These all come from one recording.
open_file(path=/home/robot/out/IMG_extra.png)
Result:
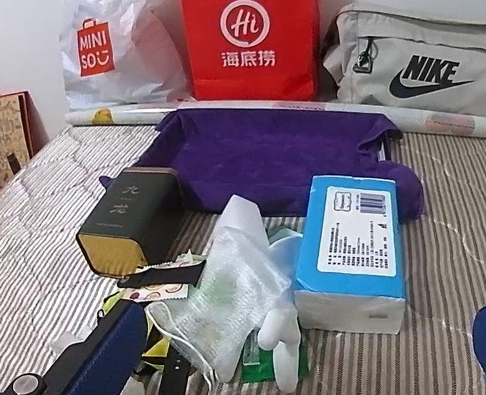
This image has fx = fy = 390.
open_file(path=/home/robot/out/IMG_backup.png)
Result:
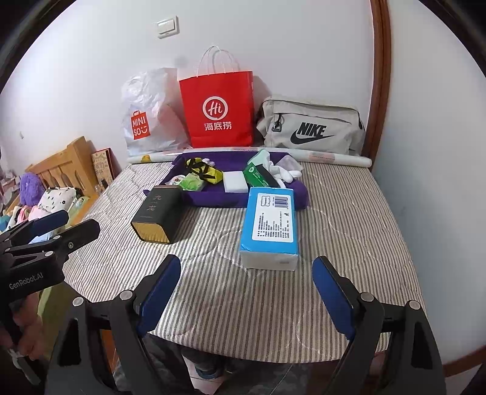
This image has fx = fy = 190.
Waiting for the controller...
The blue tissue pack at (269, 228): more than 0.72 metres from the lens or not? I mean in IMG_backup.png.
no

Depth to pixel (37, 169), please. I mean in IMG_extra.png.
0.621 metres

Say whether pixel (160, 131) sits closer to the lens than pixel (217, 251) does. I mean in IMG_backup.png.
no

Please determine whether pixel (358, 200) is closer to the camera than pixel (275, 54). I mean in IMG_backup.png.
yes

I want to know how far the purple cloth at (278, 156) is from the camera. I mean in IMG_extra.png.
0.546 metres

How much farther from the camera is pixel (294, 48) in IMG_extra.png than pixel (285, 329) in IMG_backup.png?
0.385 metres

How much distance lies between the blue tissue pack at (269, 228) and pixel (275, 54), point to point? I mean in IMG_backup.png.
0.610 metres

